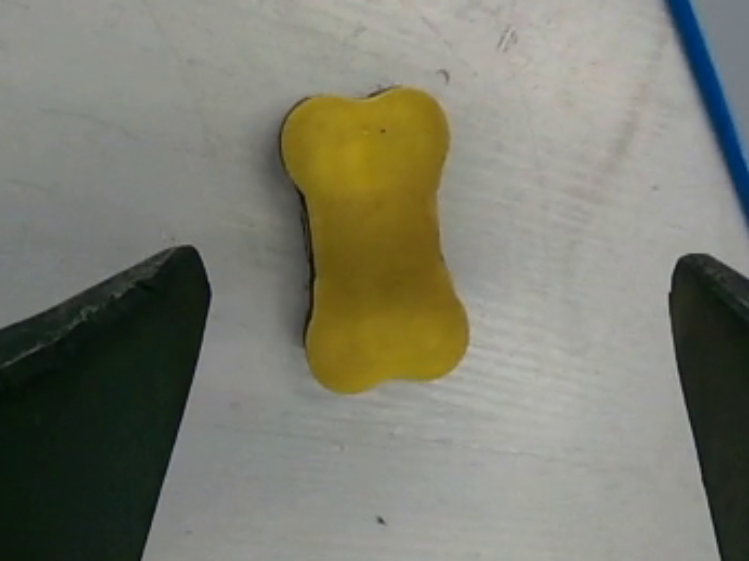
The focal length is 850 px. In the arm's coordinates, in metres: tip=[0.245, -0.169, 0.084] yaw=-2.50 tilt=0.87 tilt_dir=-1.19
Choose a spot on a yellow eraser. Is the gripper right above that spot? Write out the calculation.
Yellow eraser: at (362, 157)
Where the gripper would land: (375, 232)
Error right in the image ≈ -0.003 m
Error up in the image ≈ 0.018 m
Image right, in the arm's axes = (cos(yaw), sin(yaw)) = (cos(-2.50), sin(-2.50)) = (-0.801, -0.598)
Image up, in the arm's axes = (-sin(yaw), cos(yaw)) = (0.598, -0.801)
Move = error right × image right + error up × image up = -0.003 × (-0.801, -0.598) + 0.018 × (0.598, -0.801) = (0.013, -0.013) m
New position = tip + move = (0.245, -0.169) + (0.013, -0.013) = (0.258, -0.182) m
Distance to move = √(0.013² + (-0.013)²) = 0.018 m
Lined up (within 0.02 m)? 0.018 < 0.02, so yes
